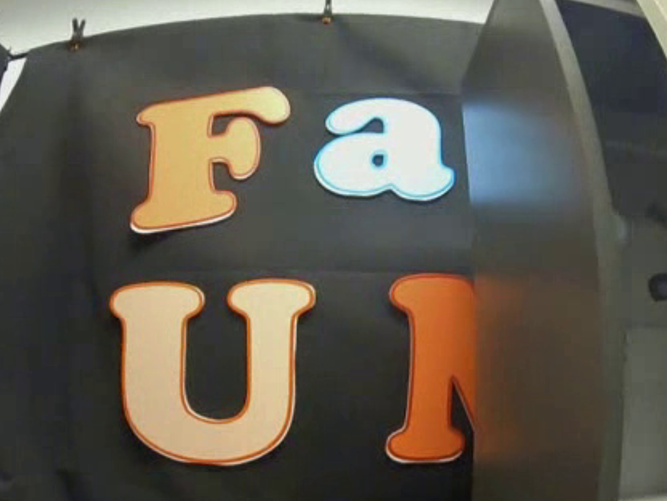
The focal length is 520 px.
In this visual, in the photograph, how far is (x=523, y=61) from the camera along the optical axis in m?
0.441

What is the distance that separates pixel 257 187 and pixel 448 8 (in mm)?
661

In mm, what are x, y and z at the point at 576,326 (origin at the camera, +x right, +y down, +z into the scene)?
(169, 53, 325)

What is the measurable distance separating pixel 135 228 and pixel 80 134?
0.919ft

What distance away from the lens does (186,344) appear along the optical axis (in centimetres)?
73.3

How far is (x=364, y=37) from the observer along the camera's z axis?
977mm

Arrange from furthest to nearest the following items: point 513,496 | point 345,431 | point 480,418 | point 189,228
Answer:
1. point 189,228
2. point 345,431
3. point 480,418
4. point 513,496

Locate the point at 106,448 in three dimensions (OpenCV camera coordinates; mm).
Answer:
(-361, 331, 687)

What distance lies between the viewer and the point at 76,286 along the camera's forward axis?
0.779 meters

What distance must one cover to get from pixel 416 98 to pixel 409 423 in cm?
64.3

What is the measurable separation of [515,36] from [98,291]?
2.334ft

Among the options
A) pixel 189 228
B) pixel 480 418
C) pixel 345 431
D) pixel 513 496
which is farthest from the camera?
pixel 189 228

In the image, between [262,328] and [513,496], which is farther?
[262,328]

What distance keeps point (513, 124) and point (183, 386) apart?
0.588 m

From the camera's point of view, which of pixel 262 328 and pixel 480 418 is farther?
pixel 262 328

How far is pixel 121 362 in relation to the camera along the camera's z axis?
72.7 centimetres

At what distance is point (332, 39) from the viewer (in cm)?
97.3

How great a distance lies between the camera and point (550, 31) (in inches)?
14.45

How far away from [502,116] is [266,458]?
1.935 ft

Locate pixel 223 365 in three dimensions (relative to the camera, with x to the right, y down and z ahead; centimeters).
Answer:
(-16.1, 18.4, 71.4)

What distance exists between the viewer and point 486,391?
0.549 m

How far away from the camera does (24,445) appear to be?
0.659 m
